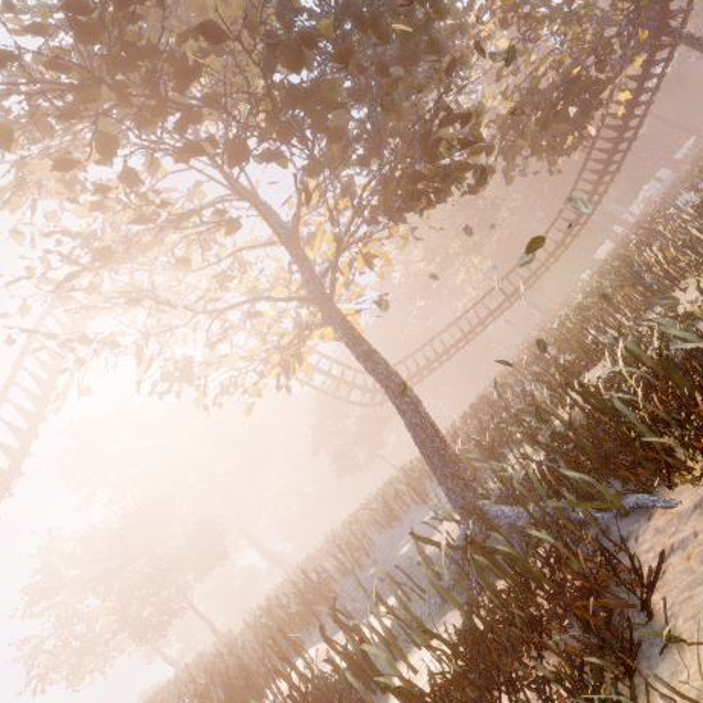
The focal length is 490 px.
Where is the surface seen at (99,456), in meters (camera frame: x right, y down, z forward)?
(-25.33, 10.46, 51.14)

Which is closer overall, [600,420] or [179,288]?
[600,420]

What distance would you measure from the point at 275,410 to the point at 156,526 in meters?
36.4

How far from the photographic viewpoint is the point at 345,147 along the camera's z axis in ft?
28.1

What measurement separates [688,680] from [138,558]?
37.4 meters

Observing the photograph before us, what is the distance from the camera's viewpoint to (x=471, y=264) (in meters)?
56.9

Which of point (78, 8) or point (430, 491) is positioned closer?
point (78, 8)

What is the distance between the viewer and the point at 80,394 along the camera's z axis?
12.3 metres

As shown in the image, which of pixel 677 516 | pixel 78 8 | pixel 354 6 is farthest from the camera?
pixel 354 6

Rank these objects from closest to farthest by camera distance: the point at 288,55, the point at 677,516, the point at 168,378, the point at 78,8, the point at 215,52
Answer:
1. the point at 677,516
2. the point at 78,8
3. the point at 288,55
4. the point at 215,52
5. the point at 168,378

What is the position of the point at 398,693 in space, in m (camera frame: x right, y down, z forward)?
(0.45, 3.15, 4.67)

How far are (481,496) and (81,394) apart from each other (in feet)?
31.6

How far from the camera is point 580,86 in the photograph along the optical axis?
20.3 meters

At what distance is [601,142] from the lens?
201 ft

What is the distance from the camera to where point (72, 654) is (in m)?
40.6

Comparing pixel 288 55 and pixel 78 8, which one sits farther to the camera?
pixel 288 55

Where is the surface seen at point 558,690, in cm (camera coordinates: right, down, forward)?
(154, 249, 367)

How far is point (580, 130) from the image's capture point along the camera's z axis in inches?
869

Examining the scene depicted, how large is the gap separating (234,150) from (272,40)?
1.83 m

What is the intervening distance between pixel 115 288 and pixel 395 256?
34.6 meters

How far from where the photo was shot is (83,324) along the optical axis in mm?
25940

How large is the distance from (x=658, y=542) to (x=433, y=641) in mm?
3658

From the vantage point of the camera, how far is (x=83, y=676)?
4181 cm
